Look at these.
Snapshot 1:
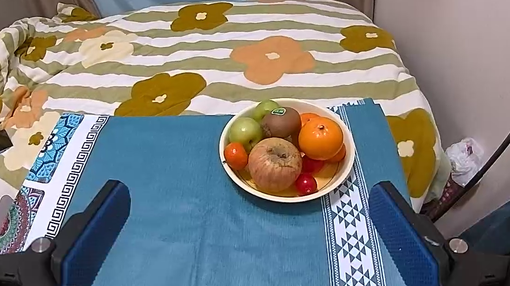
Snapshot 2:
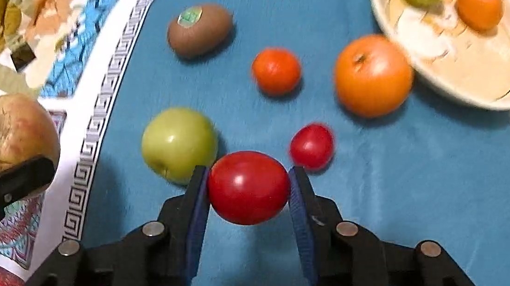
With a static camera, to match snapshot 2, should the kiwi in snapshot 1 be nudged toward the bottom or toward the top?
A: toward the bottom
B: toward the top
B
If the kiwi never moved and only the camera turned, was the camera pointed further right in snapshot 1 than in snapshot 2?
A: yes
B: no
B
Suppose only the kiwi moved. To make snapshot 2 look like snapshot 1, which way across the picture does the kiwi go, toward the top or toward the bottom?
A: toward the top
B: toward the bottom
B
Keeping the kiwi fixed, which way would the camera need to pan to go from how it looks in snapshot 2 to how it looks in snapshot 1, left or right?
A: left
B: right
A
